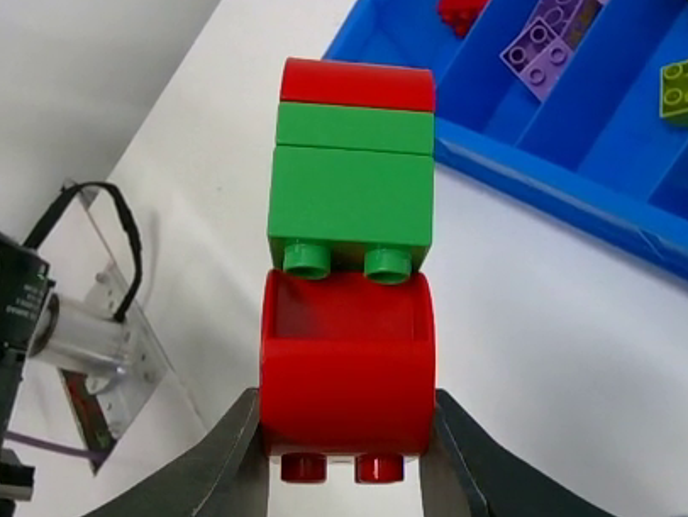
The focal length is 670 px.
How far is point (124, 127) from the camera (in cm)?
90.6
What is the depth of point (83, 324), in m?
0.616
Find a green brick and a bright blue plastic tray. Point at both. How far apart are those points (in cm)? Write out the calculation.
Green brick: pixel (304, 126), depth ≈ 13.1 cm
Bright blue plastic tray: pixel (593, 156), depth ≈ 38.9 cm
Difference across the image ≈ 15.7 cm
Depth difference = 38.9 − 13.1 = 25.8 cm
Total distance = √(difference across the image² + depth difference²) = √(15.7² + 25.8²) = 30.2 cm
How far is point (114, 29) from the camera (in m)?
0.830
